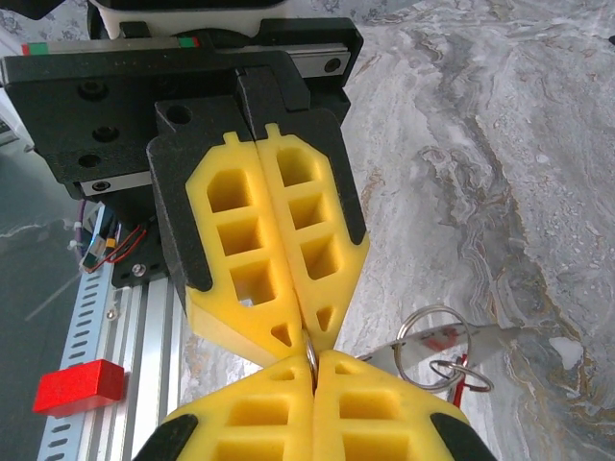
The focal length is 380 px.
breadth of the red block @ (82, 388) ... 38 millimeters
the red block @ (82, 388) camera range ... 300 millimeters
